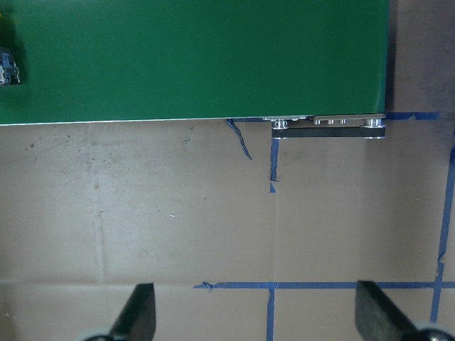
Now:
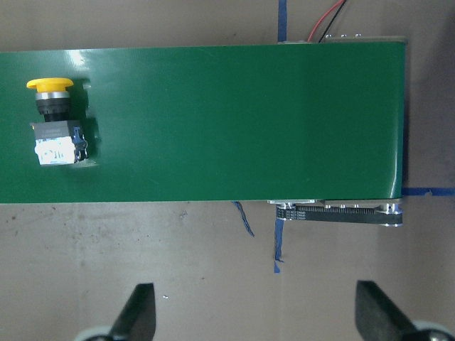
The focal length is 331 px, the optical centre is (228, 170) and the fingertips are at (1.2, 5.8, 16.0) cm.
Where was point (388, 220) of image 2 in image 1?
[372, 134]
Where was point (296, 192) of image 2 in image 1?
[288, 108]
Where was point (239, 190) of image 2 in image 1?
[233, 106]
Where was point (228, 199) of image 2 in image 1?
[224, 117]
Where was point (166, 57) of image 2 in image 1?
out of view
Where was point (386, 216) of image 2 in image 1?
[370, 130]
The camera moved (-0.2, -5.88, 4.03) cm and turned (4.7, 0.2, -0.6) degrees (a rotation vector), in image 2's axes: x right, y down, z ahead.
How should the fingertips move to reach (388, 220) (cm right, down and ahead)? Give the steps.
Match in image 1: (372, 134)
Lens distortion: small
With the camera's turn undone = (372, 134) rotated by (-4.7, -0.2, 0.6) degrees = (370, 163)
Shift in y = 163 - 220 = -57 px
Pixels from centre = 163 - 170 = -7 px
Depth = (focal length * move down - pixels from centre * move ahead) / shift = (331 * (-5.88) - (-7) * 4.03) / (-57) = (-1946.28 - (-28.21)) / (-57) = -1918.07 / (-57) = 33.7 cm
Right of the camera = (x - centre x) * depth / focal length = (388 - 228) * 33.7 / 331 = 16.3 cm
Down from the camera = (y - centre y) * depth / focal length = (220 - 170) * 33.7 / 331 = 5.1 cm
Offset = (right, down, depth) - fingertips = (16.3, 5.1, 33.7) - (1.2, 5.8, 16.0) = (15.1, -0.7, 17.7) cm
Between the fingers? no
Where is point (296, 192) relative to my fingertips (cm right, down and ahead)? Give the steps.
Match in image 1: (288, 108)
Lens distortion: small
With the camera's turn undone = (288, 108) rotated by (-4.7, -0.2, 0.6) degrees = (287, 136)
Shift in y = 136 - 192 = -56 px
Pixels from centre = 136 - 170 = -34 px
Depth = (focal length * move down - pixels from centre * move ahead) / shift = (331 * (-5.88) - (-34) * 4.03) / (-56) = (-1946.28 - (-137.02)) / (-56) = -1809.26 / (-56) = 32.3 cm
Right of the camera = (x - centre x) * depth / focal length = (296 - 228) * 32.3 / 331 = 6.6 cm
Down from the camera = (y - centre y) * depth / focal length = (192 - 170) * 32.3 / 331 = 2.1 cm
Offset = (right, down, depth) - fingertips = (6.6, 2.1, 32.3) - (1.2, 5.8, 16.0) = (5.4, -3.7, 16.3) cm
Between the fingers? no
